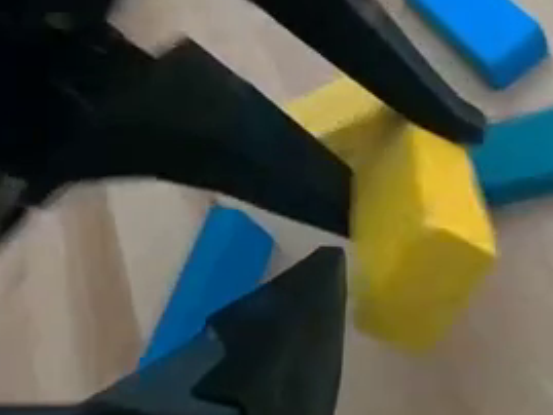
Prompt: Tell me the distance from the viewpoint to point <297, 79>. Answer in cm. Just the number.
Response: 28.8

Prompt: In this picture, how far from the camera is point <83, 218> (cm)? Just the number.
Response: 31.7

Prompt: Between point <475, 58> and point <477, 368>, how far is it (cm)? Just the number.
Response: 10.6

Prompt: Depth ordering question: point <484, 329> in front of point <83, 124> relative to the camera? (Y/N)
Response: N

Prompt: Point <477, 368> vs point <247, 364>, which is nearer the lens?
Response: point <247, 364>

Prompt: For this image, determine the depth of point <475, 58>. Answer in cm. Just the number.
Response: 22.4

